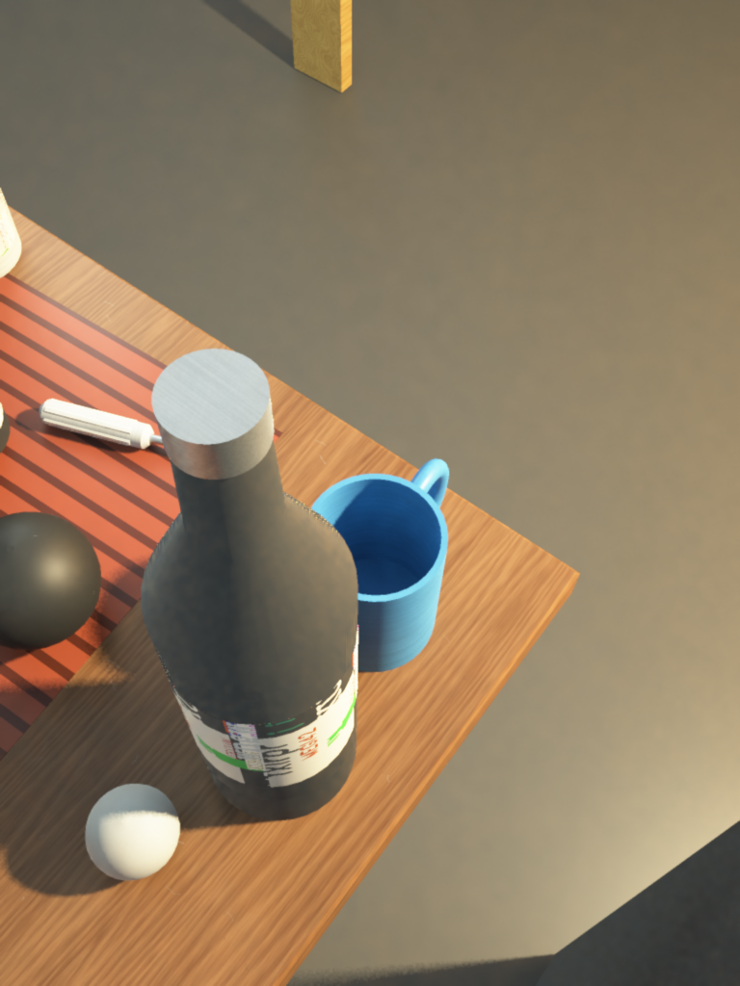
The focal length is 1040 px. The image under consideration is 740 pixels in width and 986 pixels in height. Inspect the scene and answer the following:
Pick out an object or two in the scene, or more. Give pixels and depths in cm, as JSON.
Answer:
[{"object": "ball", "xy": [44, 580], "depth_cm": 49.9}, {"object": "screwdriver", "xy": [97, 424], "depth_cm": 60.3}]

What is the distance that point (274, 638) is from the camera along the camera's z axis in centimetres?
33.4

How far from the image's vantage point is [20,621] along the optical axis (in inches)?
19.65

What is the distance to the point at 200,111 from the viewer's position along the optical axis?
214.5cm

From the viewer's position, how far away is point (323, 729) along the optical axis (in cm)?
41.0

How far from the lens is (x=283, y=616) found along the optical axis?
13.01 inches

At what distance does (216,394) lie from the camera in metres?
0.265

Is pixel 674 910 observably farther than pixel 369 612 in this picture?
Yes

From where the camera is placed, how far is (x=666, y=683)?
1.530 metres

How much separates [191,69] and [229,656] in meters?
2.130

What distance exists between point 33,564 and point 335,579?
0.212m

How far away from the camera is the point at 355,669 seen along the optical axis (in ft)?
1.350

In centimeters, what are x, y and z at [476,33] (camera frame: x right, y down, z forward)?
(23.5, -101.3, 228.5)

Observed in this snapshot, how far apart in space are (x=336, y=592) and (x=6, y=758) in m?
0.261

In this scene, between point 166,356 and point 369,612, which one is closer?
point 369,612

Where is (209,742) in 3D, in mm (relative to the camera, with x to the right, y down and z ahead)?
(-64, 101, 417)

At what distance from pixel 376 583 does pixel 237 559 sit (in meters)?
0.261

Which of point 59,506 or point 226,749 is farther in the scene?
point 59,506
